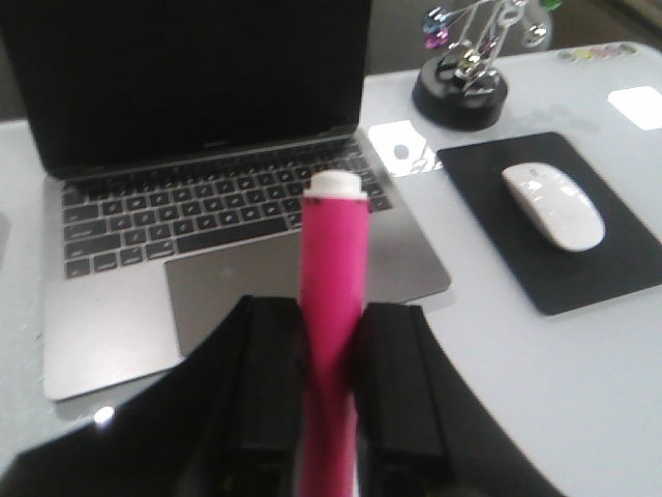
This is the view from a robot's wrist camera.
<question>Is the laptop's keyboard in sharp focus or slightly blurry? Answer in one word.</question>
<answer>Blurry</answer>
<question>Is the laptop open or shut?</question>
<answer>The laptop is open.</answer>
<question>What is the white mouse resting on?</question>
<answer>It is resting on a black mouse pad.</answer>
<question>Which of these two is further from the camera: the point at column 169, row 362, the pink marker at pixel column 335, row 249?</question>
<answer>the point at column 169, row 362</answer>
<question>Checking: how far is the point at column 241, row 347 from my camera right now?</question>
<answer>3.8 inches</answer>
